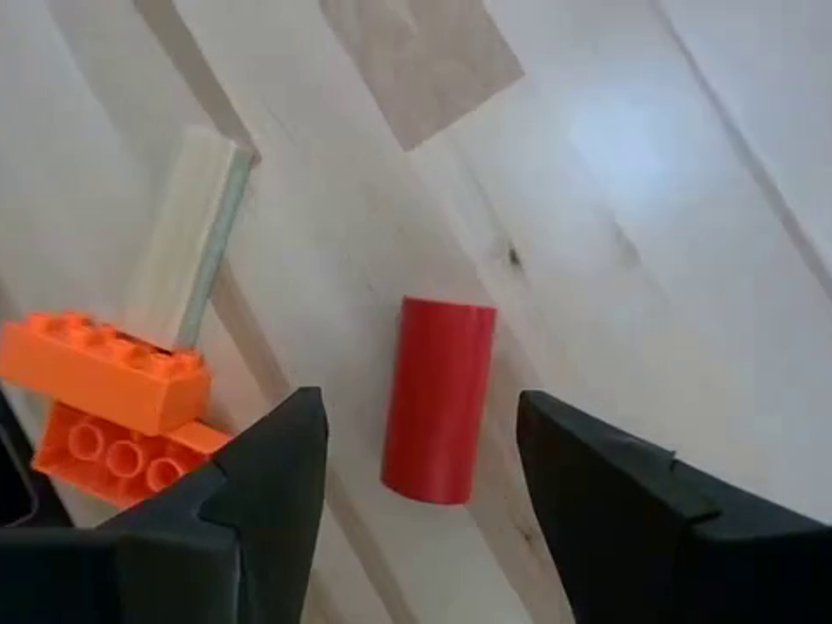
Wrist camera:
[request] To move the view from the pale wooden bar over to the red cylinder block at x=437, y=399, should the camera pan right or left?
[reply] Right
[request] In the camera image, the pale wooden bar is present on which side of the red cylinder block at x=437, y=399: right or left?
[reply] Left
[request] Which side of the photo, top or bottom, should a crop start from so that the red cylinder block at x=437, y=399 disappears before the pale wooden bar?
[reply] Bottom
